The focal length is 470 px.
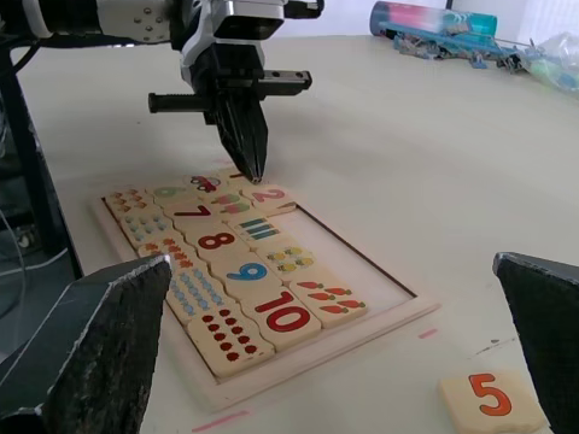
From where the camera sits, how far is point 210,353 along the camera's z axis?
198mm

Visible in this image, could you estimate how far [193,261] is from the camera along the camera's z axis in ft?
0.840

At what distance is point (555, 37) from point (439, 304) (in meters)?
0.662

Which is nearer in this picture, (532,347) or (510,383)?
(532,347)

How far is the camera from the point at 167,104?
1.134ft

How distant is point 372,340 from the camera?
0.215 m

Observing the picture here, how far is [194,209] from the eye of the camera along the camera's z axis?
30.7 cm

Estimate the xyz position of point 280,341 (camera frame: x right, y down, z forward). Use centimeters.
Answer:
(-0.4, 5.5, 20.6)

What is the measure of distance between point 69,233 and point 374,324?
18.9 cm

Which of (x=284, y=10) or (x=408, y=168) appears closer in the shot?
(x=284, y=10)

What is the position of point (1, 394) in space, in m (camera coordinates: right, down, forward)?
(-0.035, 0.021, 0.055)

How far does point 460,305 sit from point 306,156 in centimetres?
19.9

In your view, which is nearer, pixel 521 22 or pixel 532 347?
pixel 532 347

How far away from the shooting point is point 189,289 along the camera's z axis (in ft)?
0.765

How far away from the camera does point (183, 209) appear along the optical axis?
1.004 ft

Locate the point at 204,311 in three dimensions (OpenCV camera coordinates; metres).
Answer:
(-0.040, 0.045, 0.220)

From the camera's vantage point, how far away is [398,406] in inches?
7.24

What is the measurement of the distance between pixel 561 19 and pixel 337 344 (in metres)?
0.954

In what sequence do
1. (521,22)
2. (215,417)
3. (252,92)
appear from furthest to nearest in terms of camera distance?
(521,22), (252,92), (215,417)

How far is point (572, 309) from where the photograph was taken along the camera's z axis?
74 mm

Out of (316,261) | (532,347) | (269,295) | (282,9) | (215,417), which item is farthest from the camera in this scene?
(282,9)

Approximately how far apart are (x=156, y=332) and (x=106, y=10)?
0.347 m
